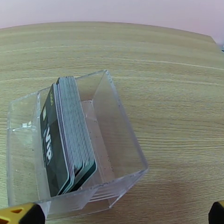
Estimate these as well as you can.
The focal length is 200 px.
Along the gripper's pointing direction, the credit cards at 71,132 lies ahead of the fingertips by 5.4 centimetres.
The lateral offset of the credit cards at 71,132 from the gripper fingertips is 3.8 centimetres left.
